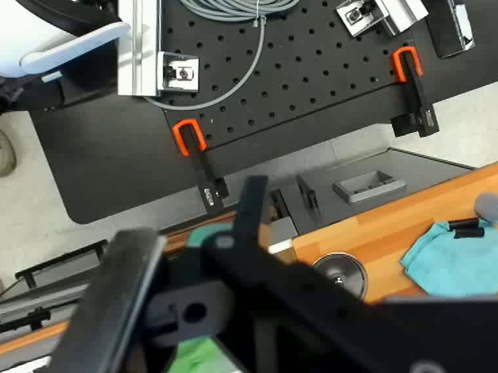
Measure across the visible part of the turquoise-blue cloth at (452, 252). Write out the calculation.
Physical size ~ 15.2 cm
Edges: (428, 231), (496, 291)
Size in pixels = sqrt((496 - 428)**2 + (291 - 231)**2) = 91 px
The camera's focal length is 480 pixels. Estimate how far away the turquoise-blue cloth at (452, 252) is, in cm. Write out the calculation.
Distance from the camera = focal length * physical size / size in pixels = 480 * 15.2 / 91 = 80.2 cm
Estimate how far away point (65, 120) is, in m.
0.55
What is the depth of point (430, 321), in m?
0.09
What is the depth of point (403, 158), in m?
1.17
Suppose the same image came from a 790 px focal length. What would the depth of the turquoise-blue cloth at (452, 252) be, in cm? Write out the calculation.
Distance from the camera = focal length * physical size / size in pixels = 790 * 15.2 / 91 = 132.0 cm
